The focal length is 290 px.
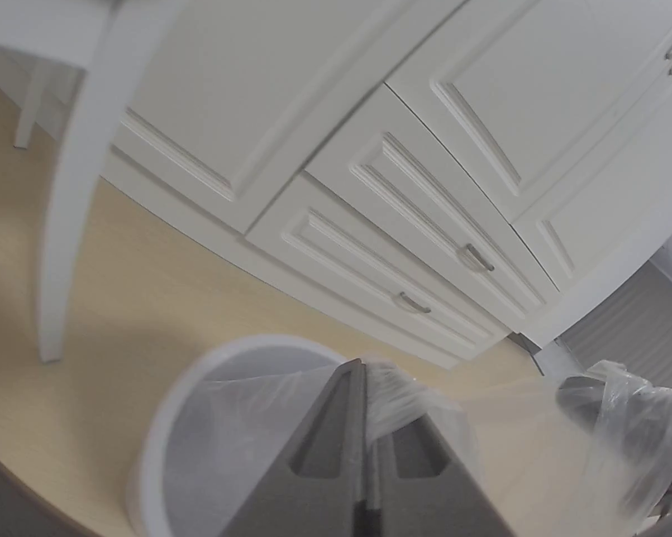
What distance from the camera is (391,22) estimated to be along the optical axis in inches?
11.80

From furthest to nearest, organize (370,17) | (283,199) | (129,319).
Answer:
1. (283,199)
2. (129,319)
3. (370,17)

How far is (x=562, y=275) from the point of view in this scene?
0.66 meters

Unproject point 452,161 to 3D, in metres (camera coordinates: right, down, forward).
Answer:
(0.193, -0.176, 0.433)

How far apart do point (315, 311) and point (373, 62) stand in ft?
1.73

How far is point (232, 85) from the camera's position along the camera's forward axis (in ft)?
1.16

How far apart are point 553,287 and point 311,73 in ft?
2.61

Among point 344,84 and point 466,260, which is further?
point 466,260

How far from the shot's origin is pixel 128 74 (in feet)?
0.34

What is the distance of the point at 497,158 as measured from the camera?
0.44 meters

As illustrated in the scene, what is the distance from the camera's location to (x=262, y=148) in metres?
0.42

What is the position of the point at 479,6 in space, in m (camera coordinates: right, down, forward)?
(0.201, -0.369, 0.275)

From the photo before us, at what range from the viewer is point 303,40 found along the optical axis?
0.32 metres

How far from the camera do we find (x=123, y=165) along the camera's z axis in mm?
431

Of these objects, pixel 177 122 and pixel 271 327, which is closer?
pixel 177 122

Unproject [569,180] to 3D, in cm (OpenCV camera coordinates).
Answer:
(49.2, -16.9, 47.4)

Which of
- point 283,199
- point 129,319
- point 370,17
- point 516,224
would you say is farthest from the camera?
point 516,224

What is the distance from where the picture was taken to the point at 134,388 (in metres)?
0.33

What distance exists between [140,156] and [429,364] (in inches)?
35.90

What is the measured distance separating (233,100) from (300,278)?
369 mm

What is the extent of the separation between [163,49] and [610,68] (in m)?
0.77

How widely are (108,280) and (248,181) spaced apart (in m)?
0.27

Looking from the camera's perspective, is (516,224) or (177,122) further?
(516,224)
